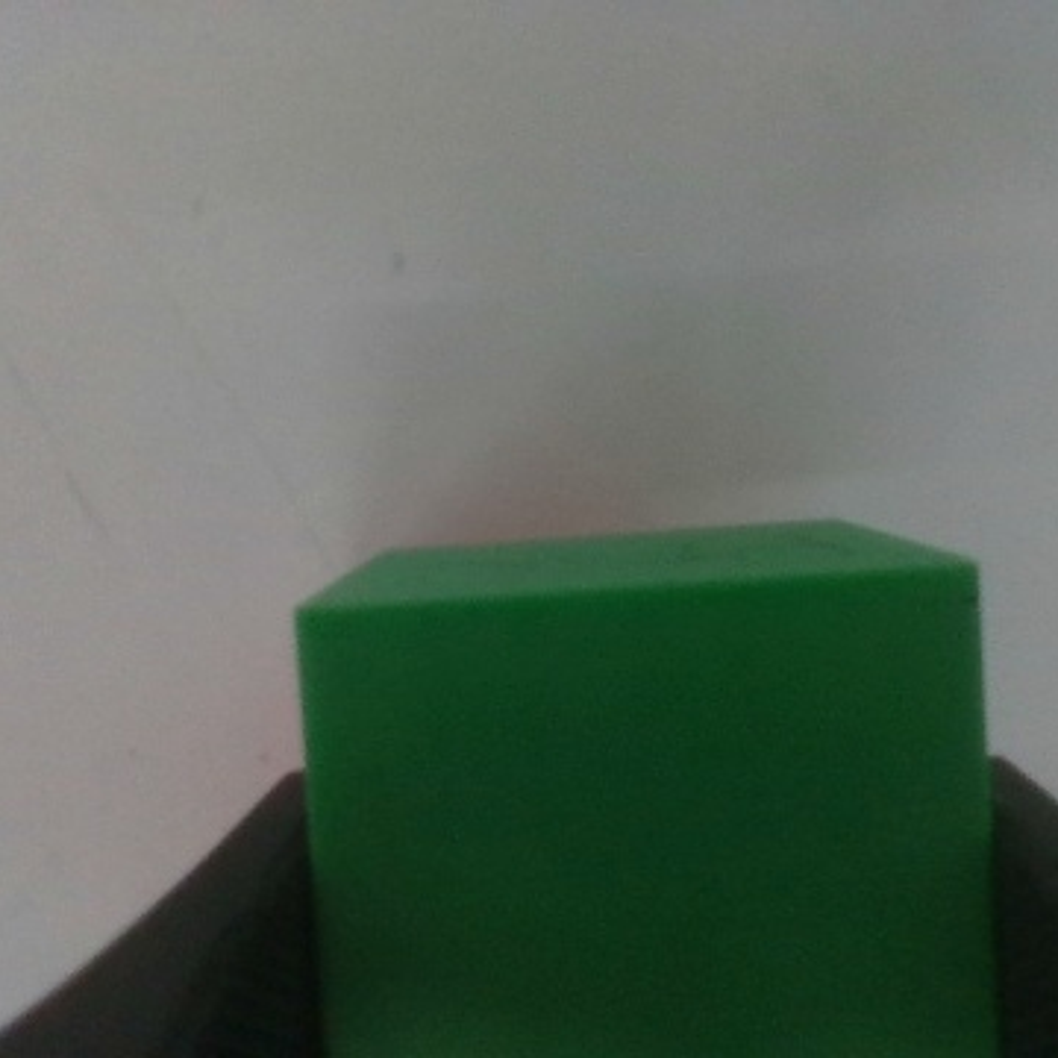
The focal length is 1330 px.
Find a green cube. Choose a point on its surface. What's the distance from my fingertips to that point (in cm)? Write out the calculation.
Where the fingertips would meet: pixel (648, 876), depth ≈ 11.9 cm
Green cube: pixel (648, 780), depth ≈ 10.9 cm
Ahead = object depth − fingertip depth = 10.9 − 11.9 = -1.0 cm
Right of the fingertips ≈ 0.0 cm
Down from the fingertips ≈ -1.1 cm
Distance = √(ahead² + right² + down²) = √((-1.0)² + 0.0² + (-1.1)²) = 1.5 cm
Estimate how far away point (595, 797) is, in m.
0.109
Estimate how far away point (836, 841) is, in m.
0.109
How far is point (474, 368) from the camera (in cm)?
20.8
